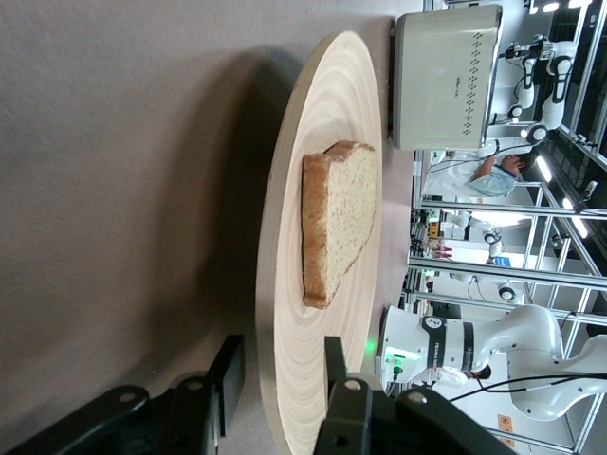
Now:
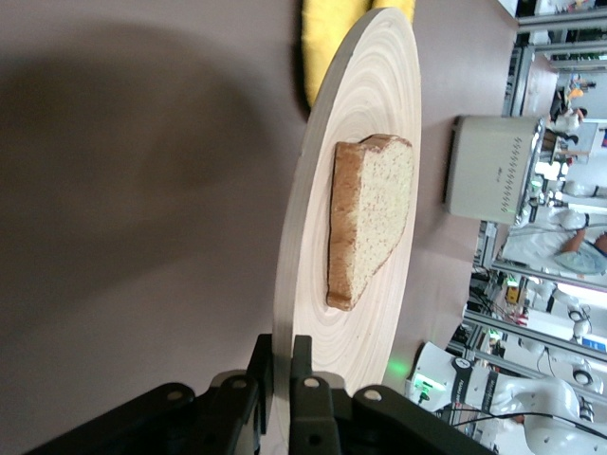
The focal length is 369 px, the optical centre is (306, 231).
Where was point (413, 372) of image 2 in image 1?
[381, 345]
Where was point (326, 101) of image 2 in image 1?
moved
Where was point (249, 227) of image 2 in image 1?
out of view
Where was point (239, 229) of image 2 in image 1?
out of view
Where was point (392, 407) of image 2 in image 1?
on the gripper
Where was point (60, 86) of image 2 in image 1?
out of view
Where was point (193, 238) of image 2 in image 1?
out of view
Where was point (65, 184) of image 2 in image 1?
out of view
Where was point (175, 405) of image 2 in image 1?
on the gripper
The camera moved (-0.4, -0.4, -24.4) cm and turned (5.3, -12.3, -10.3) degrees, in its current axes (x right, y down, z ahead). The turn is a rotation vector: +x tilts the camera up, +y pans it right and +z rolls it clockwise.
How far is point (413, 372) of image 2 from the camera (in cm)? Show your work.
Same point in image 1: (381, 345)
Lens distortion: small
With the camera's turn undone = (381, 345) rotated by (-5.3, 12.3, 10.3) degrees = (445, 413)
Shift in y = 413 - 372 = 41 px
Pixels from centre = 413 - 231 = 182 px
Depth = (focal length · move down - pixels from centre · move ahead) / shift = (369 · (-0.4) - 182 · (-24.4)) / 41 = (-147.6 - (-4440.8)) / 41 = 4293.2 / 41 = 104.7 cm
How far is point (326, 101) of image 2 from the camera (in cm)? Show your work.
Same point in image 1: it moved, so can't triangulate
Estimated depth ≈ 15.3 cm
